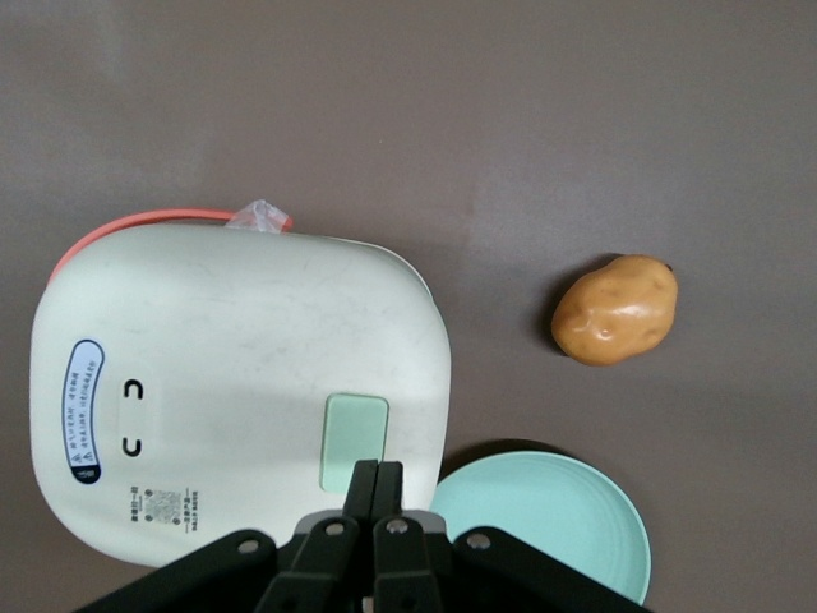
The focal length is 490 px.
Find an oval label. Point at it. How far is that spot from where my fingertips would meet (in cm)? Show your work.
Where the fingertips would meet: pixel (383, 476), depth ≈ 15.5 cm
Oval label: pixel (84, 413), depth ≈ 20.4 cm
Forward = object depth − fingertip depth = 20.4 − 15.5 = 4.9 cm
Right of the fingertips ≈ -12.8 cm
Down from the fingertips ≈ -0.9 cm
Straight-line distance = √(forward² + right² + down²) = √(4.9² + (-12.8)² + (-0.9)²) = 13.7 cm
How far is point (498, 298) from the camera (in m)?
0.380
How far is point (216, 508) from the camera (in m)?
0.209
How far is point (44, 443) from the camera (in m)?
0.209
